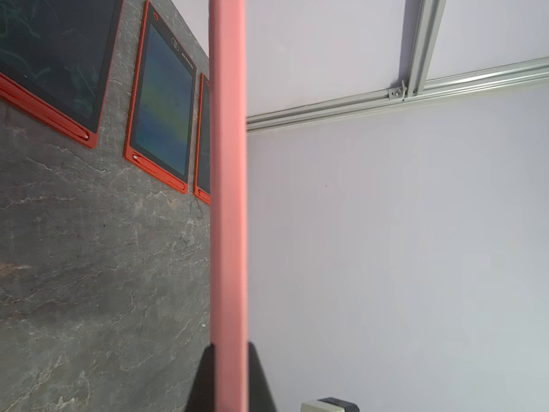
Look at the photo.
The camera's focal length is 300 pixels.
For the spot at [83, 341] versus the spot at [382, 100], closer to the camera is the spot at [83, 341].
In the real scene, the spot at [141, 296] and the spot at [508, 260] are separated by 67.4 cm, point to point.
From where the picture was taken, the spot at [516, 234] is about 67.8 cm away.
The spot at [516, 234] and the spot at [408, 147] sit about 24.7 cm from each other.
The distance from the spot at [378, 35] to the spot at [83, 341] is 65.8 cm.
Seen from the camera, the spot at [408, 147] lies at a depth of 75.5 cm.
